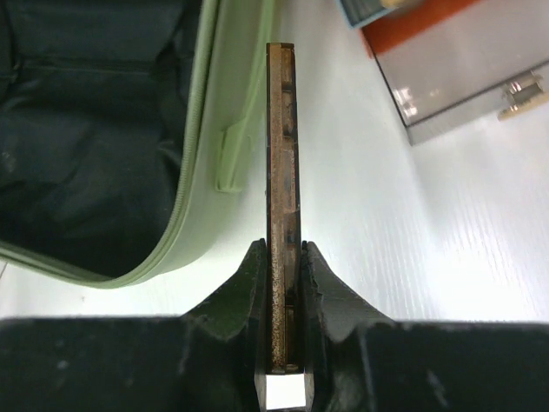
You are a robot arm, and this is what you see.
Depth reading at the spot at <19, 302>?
48.1 centimetres
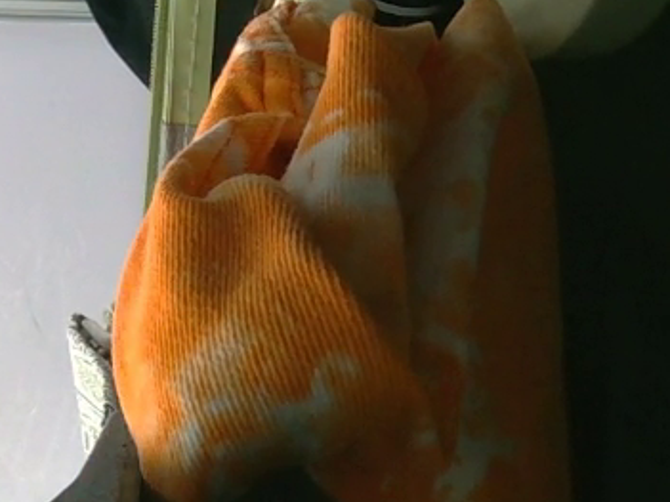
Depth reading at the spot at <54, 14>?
81.8 centimetres
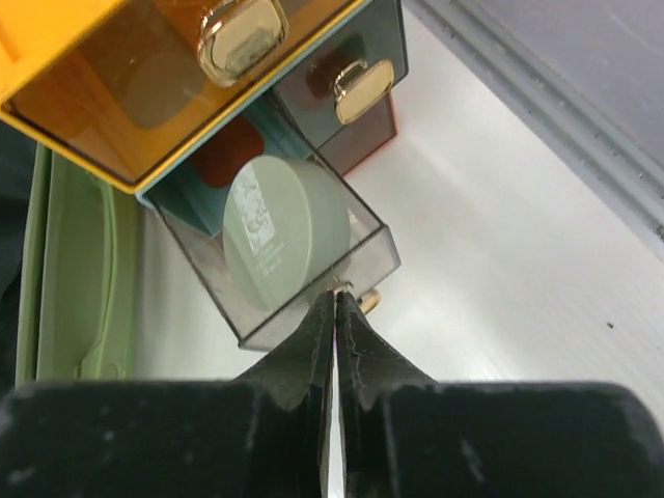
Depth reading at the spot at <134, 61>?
16.8 centimetres
